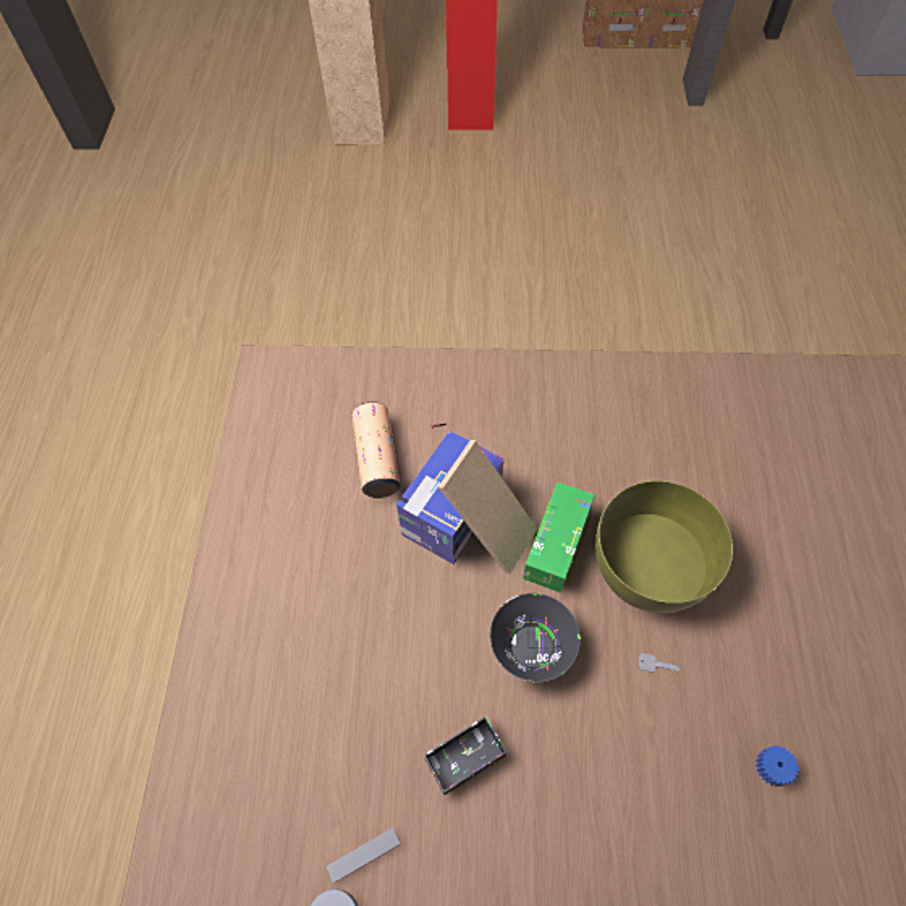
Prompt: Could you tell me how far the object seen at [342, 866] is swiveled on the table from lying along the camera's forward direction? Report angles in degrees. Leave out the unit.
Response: 64

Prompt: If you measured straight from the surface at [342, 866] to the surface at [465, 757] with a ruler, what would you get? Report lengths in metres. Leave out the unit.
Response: 0.177

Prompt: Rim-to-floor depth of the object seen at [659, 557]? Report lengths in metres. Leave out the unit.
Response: 0.074

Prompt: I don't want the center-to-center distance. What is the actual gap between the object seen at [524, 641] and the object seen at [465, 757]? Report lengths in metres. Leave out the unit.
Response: 0.057

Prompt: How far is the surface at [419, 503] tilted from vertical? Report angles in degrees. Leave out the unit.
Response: 89

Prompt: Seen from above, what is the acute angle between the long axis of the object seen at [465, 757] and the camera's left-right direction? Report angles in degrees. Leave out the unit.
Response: 31

